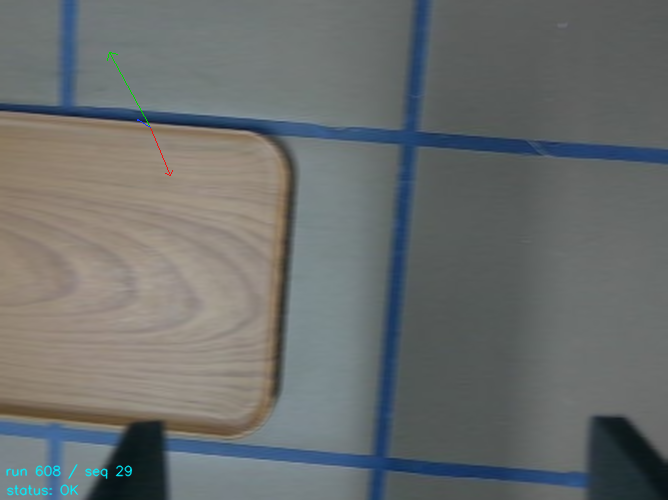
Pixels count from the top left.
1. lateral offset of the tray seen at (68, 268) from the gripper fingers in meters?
left: 0.197
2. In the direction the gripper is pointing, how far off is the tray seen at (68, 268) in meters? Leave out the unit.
0.340
